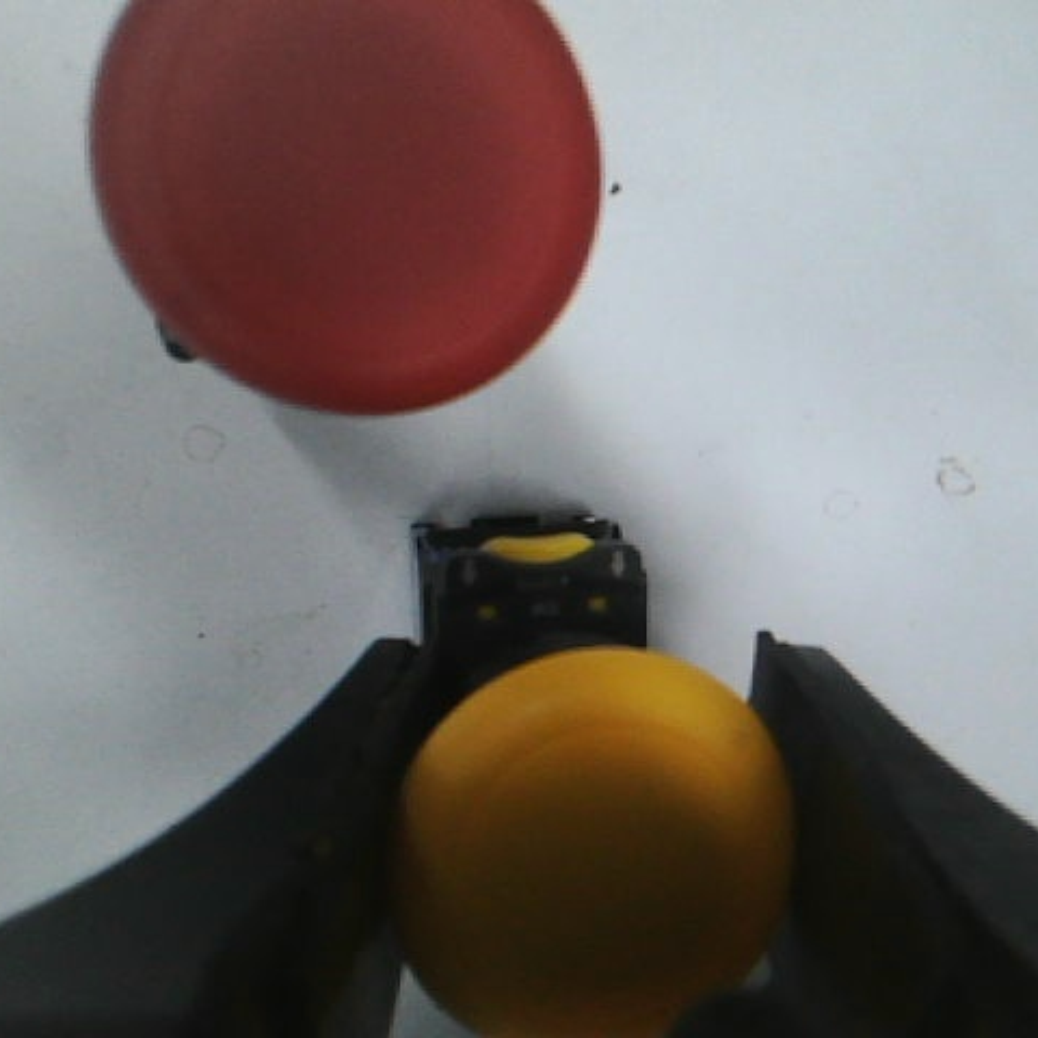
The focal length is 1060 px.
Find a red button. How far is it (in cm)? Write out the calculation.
Position in the image: (347, 189)
Edge pixels: (102, 206), (597, 206)
Span in the image = 597 - 102 = 495 px
Real span ≈ 3.7 cm
Distance = focal length × real span / span in the image = 1060 × 3.7 / 495 = 7.9 cm
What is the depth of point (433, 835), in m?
0.10
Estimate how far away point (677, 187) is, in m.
0.17
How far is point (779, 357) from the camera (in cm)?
17.8
